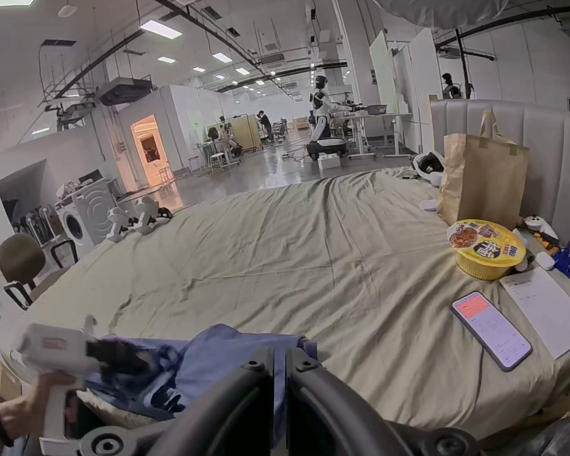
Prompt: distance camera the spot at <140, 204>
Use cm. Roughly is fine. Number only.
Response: 106

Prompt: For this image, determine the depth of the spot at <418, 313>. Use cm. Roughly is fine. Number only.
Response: 34

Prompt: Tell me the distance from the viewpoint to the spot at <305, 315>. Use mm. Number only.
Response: 399

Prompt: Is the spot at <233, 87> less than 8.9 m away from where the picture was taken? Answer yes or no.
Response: yes

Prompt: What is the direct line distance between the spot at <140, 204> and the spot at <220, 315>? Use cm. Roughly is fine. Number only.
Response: 91

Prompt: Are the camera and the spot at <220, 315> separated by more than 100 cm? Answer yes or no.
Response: no

